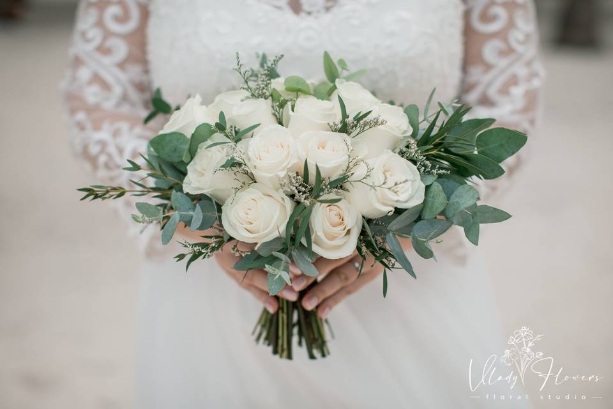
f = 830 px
Of the point at 207,312 and the white rose at pixel 386,186, the one with the larger depth is the point at 207,312.
Comparing the point at 440,14 and the bridal bouquet, the smaller distance from the camera belongs to the bridal bouquet.
The camera is separated from the point at 370,331 by one hundred one centimetres.
The point at 479,332 has a depth from the camera of one hundred one centimetres.
The distance of the white rose at pixel 386,186 from the bridal bouquet at pixel 315,181 is about six centimetres.
